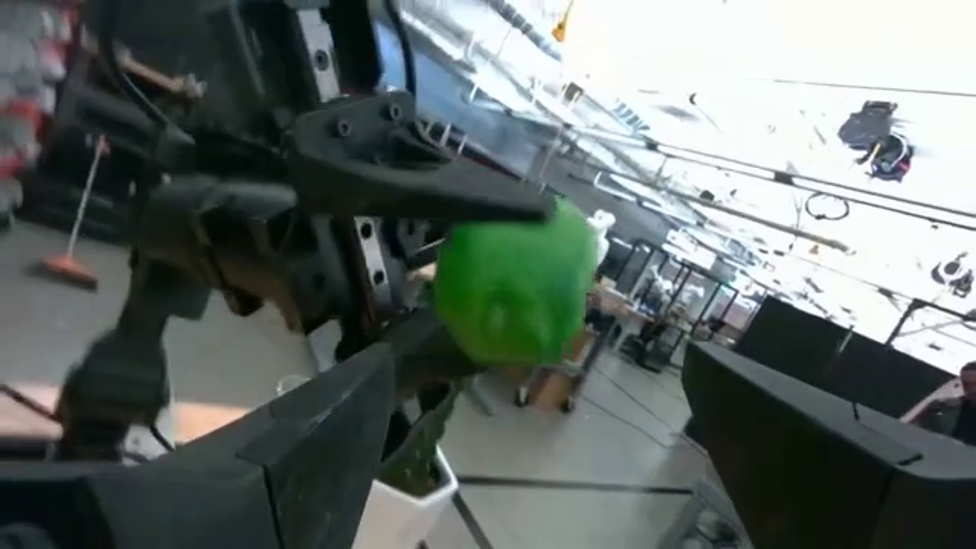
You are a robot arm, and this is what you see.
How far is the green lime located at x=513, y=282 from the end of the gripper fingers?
It measures 3.1 centimetres.
